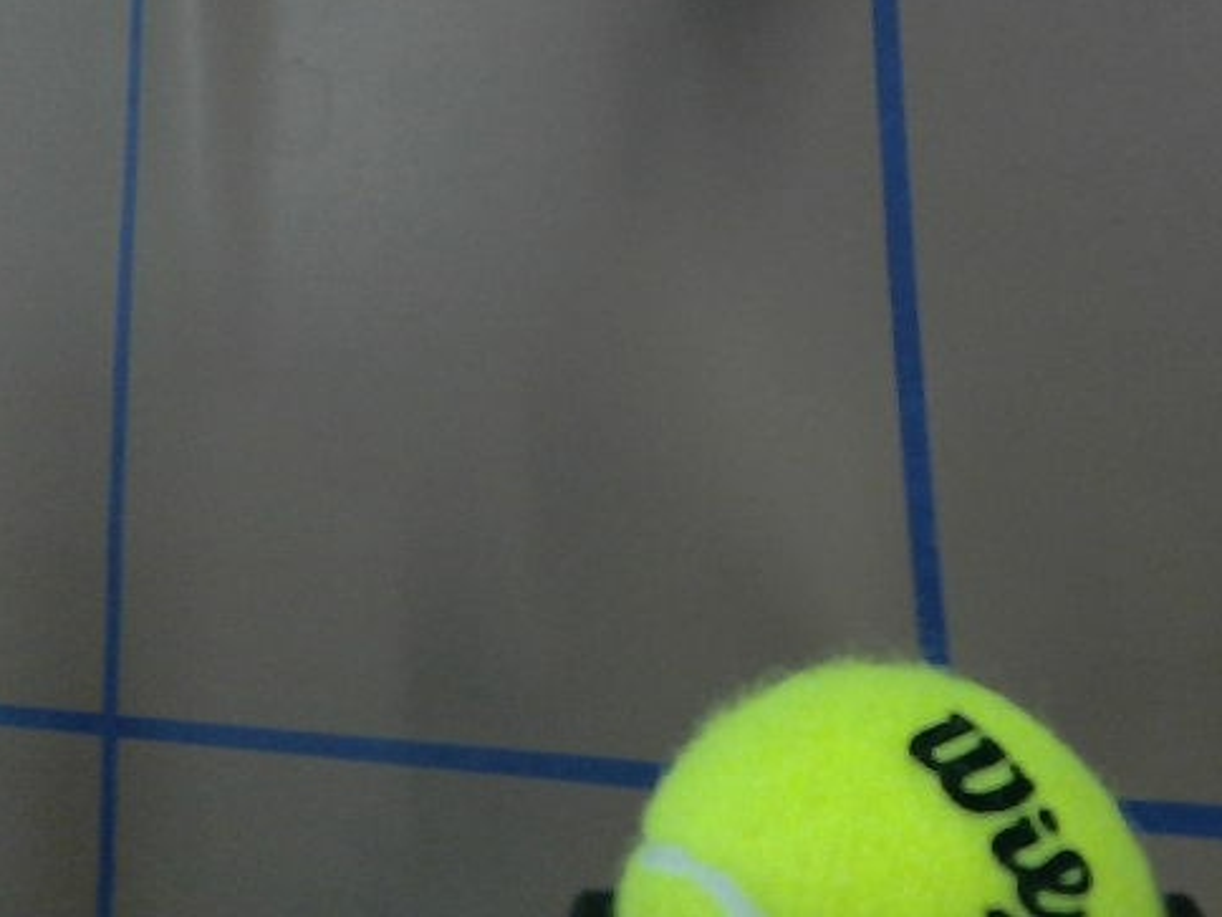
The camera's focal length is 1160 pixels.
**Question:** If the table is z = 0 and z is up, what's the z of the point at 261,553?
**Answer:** 0 millimeters.

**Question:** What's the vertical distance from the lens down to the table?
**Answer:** 384 millimeters.

